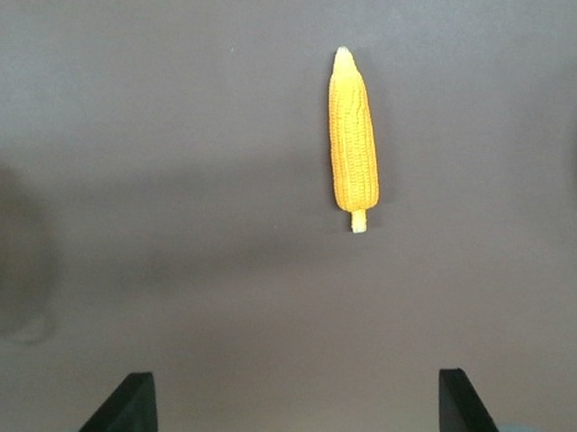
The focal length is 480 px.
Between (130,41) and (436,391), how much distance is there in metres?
0.58

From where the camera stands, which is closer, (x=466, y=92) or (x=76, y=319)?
(x=466, y=92)

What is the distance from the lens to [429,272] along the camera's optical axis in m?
0.59

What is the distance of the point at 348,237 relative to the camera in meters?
0.59

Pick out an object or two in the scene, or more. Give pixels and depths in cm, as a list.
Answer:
- corn (353, 137): 52.2 cm

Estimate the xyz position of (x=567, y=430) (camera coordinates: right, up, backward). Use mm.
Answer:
(379, -292, -628)

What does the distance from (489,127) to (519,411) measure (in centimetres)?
38.5

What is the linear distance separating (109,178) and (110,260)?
106 mm

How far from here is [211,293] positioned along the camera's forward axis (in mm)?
627

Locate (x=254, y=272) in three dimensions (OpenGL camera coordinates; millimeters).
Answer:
(-41, -70, -614)

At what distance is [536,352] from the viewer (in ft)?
1.98

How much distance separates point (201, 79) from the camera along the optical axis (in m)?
0.56

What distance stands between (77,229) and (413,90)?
0.44m

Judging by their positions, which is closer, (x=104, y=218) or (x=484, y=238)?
(x=484, y=238)

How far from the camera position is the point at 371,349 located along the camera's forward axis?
62.6cm

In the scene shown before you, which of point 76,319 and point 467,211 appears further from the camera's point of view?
point 76,319

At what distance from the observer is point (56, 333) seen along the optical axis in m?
0.66

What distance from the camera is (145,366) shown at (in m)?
0.66
